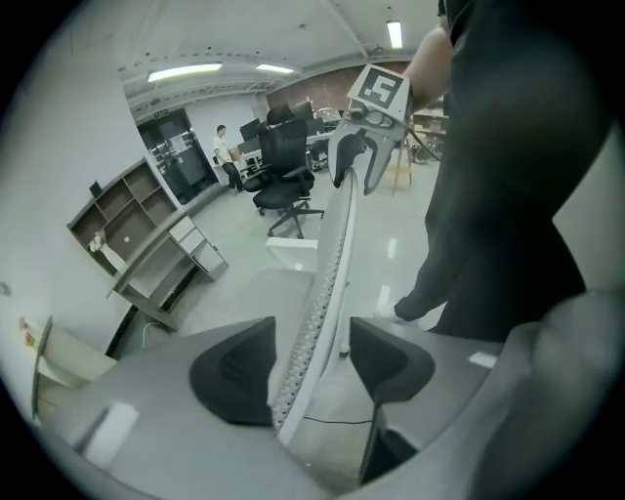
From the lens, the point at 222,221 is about 234.1 cm away.
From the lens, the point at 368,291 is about 96.3 cm away.
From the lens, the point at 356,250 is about 123.0 cm away.
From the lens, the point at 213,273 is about 134.6 cm away.
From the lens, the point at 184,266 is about 119.2 cm away.
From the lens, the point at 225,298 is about 119.2 cm away.
